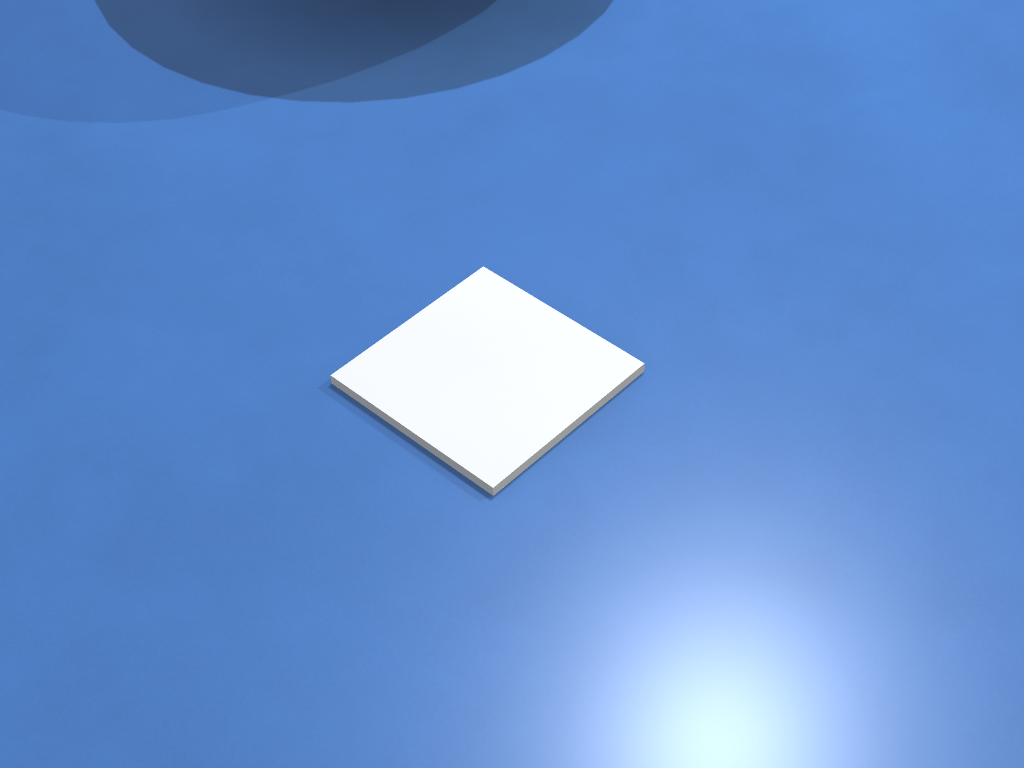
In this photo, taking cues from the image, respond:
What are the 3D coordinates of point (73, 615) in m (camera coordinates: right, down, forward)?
(-0.105, 0.055, 0.376)

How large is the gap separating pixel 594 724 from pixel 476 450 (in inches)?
3.35

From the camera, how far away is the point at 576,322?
0.442m

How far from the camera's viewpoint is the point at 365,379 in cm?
42.7

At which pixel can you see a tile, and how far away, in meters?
[488,378], 0.427 meters

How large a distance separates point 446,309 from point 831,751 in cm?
16.7

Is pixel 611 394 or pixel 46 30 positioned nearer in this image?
pixel 611 394

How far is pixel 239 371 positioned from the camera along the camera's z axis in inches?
17.09

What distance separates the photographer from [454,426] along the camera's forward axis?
414mm

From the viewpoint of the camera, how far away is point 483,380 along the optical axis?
1.398 ft

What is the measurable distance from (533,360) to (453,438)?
3.6cm

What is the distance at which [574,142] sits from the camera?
506 mm

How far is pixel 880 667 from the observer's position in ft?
1.191

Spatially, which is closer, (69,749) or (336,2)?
(69,749)

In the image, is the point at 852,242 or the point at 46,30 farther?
the point at 46,30

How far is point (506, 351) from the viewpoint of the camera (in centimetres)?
43.4

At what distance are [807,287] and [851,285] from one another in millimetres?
13

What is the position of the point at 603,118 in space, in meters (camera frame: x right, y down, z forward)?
(0.030, -0.087, 0.515)
